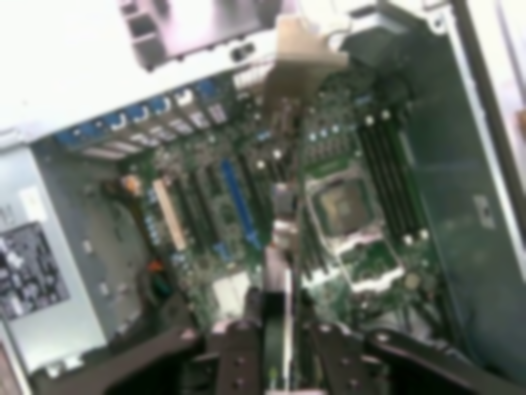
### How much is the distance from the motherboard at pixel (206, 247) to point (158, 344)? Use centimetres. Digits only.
30.2

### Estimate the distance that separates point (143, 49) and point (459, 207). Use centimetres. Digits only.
38.3

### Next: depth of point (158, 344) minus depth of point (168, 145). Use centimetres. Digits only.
-29.4

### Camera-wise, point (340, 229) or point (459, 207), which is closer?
point (459, 207)

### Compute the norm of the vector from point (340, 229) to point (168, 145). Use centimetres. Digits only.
23.0

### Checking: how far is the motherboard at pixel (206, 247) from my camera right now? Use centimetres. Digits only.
39.1

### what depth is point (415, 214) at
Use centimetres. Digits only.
38.9

